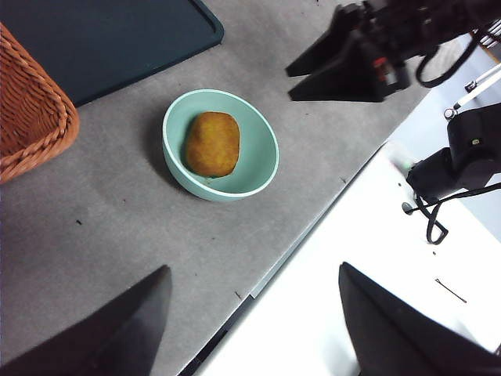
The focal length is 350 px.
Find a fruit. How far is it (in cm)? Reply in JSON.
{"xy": [212, 142], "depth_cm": 35.2}
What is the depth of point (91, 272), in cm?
29.6
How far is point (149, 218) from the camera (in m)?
0.338
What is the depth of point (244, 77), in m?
0.476
